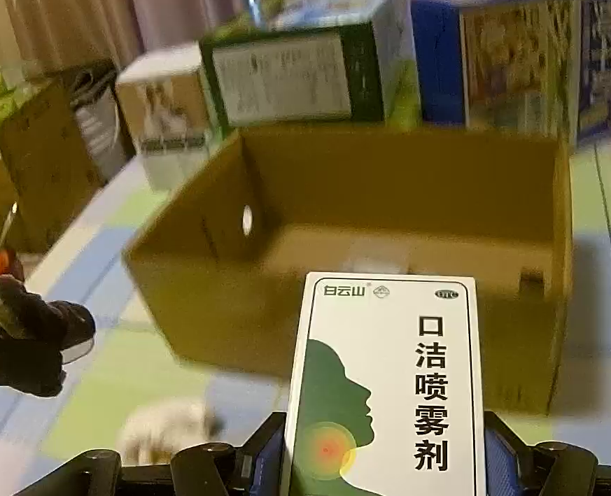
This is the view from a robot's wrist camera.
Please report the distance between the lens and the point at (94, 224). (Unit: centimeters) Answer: 72.1 cm
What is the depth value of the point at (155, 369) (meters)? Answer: 0.479 m
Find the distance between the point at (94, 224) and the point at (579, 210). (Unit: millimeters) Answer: 643 mm
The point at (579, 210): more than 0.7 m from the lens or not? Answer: no
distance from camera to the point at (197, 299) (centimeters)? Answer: 39.6 cm
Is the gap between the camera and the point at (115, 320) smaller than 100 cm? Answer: yes
